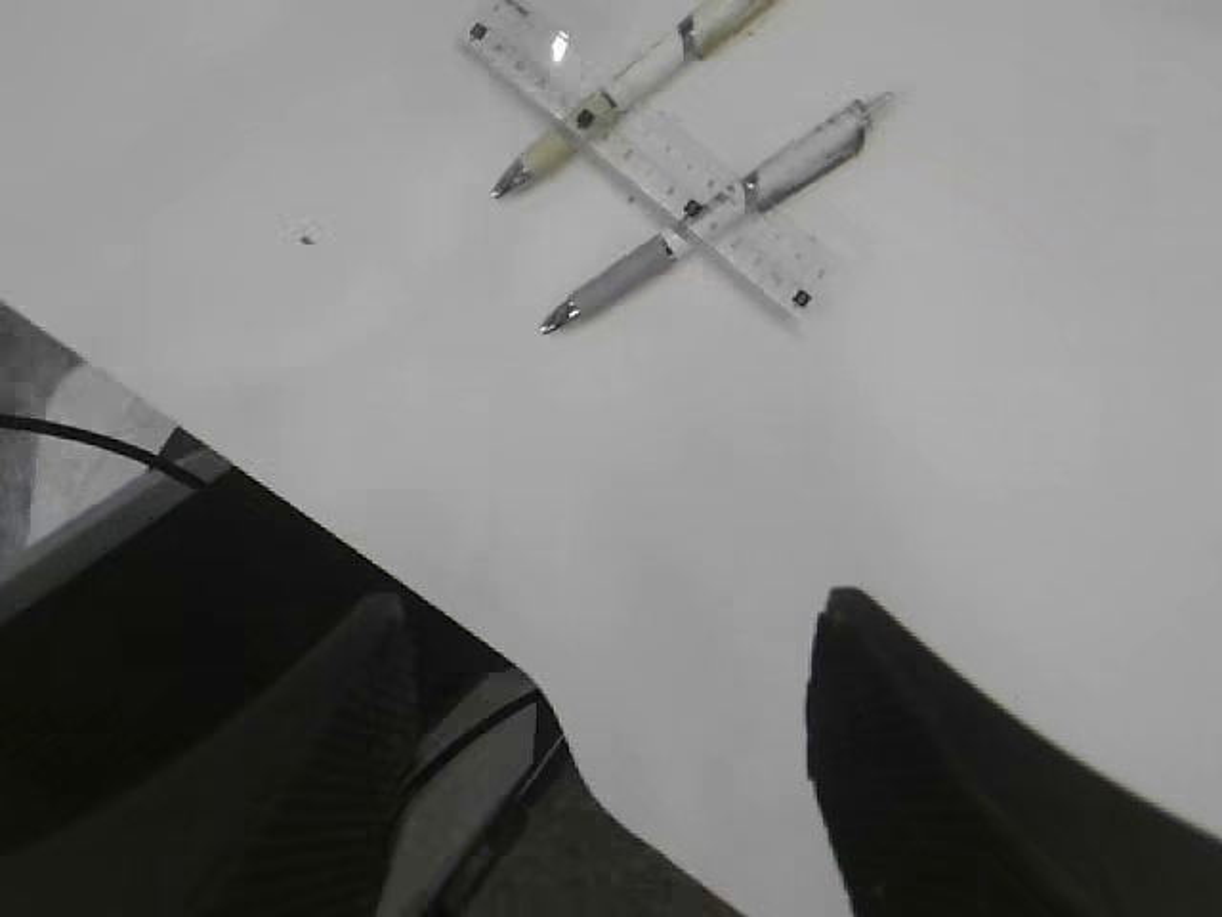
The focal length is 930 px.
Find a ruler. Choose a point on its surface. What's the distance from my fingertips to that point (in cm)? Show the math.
Where the fingertips would meet: at (605, 618), depth ≈ 12.1 cm
Ruler: at (510, 37), depth ≈ 34.1 cm
Forward = object depth - fingertip depth = 34.1 - 12.1 = 22.0 cm
Right of the fingertips ≈ -3.6 cm
Down from the fingertips ≈ -16.5 cm
Total distance = √(forward² + right² + down²) = √(22.0² + (-3.6)² + (-16.5)²) = 27.7 cm
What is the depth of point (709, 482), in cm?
34.5
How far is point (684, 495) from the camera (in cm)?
34.6
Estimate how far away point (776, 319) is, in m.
0.342
